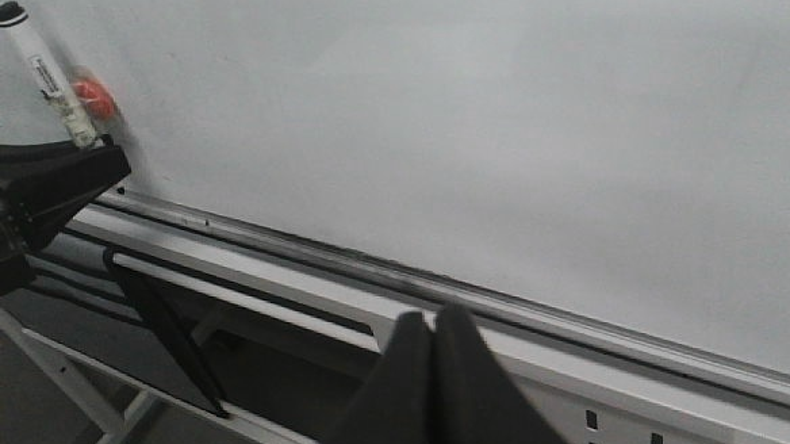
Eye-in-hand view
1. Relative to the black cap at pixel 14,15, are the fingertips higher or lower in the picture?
Lower.
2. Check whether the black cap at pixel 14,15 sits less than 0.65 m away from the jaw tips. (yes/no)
Yes.
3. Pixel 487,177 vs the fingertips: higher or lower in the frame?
Higher.
